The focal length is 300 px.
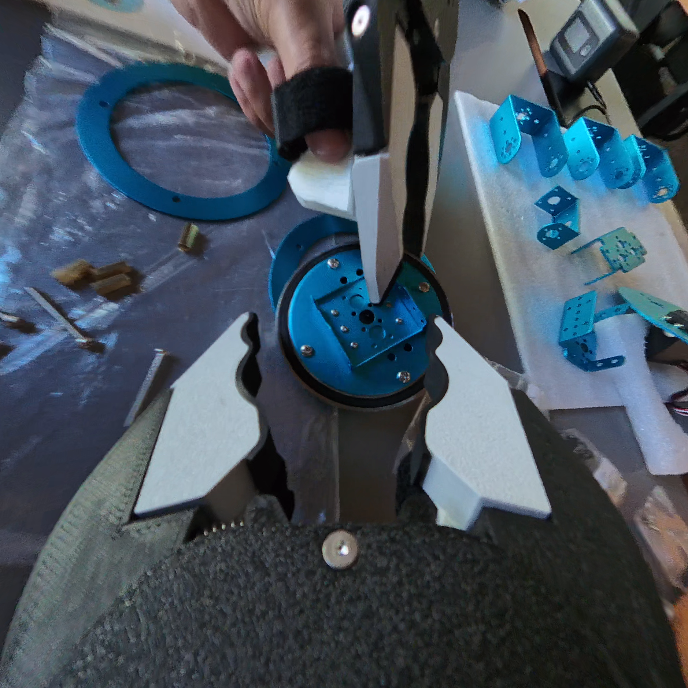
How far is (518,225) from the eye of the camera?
259 mm

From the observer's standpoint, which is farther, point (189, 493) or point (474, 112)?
point (474, 112)

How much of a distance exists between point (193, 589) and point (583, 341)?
289mm

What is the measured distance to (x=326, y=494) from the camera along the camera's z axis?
15.0 cm

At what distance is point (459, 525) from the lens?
0.066 m

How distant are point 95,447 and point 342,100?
0.178 m

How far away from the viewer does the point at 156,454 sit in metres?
0.070

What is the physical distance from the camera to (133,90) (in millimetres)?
186

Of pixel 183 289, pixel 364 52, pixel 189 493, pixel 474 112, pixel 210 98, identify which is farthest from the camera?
pixel 474 112

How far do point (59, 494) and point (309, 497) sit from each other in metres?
0.103

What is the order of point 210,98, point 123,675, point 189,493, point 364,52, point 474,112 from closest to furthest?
point 123,675
point 189,493
point 364,52
point 210,98
point 474,112

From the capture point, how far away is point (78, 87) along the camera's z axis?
17.6 centimetres

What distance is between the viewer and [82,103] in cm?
17.2

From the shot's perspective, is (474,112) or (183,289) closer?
(183,289)

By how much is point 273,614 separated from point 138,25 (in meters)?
0.327

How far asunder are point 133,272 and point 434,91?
0.585ft

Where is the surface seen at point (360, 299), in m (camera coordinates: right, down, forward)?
(0.009, -0.023, 0.157)

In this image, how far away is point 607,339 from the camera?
233 mm

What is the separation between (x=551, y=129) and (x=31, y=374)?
17.09 inches

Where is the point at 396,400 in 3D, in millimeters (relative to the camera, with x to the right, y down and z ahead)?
(27, 30, 150)

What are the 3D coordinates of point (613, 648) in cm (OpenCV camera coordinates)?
(3.9, 4.4, 4.2)

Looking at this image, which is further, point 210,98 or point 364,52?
point 210,98

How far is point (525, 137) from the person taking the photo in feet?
1.005
